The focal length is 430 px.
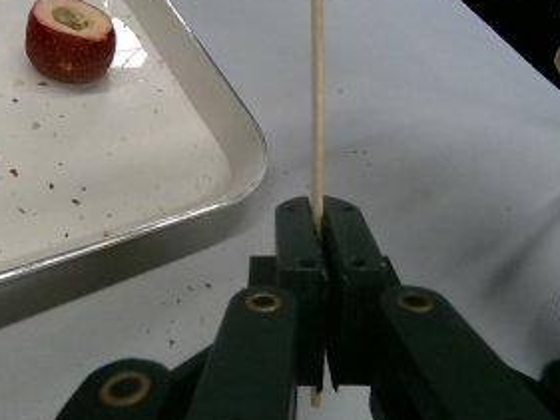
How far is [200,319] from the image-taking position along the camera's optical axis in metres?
0.132

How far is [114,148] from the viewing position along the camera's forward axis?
14.9cm

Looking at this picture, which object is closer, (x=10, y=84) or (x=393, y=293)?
(x=393, y=293)

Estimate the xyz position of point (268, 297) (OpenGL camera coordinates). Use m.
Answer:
(-0.002, -0.015, -0.072)

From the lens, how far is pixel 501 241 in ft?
0.716

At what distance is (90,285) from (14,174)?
0.140ft

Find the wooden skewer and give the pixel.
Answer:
(317, 90)

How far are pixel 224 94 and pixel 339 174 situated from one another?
64mm

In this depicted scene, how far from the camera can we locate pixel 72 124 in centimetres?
14.7

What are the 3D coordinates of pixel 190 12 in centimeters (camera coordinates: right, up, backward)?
(-4.6, 10.2, -21.9)

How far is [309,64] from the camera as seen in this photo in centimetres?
23.9

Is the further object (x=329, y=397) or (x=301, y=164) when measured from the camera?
(x=301, y=164)

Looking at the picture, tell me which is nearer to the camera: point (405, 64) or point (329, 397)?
point (329, 397)

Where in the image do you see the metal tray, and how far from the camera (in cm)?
(240, 140), 16.5 cm

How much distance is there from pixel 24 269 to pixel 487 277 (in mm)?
184

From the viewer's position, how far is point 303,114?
0.692 ft

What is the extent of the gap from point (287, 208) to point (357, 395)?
0.233ft

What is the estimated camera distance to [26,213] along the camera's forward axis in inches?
4.88

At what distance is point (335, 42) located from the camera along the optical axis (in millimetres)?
266
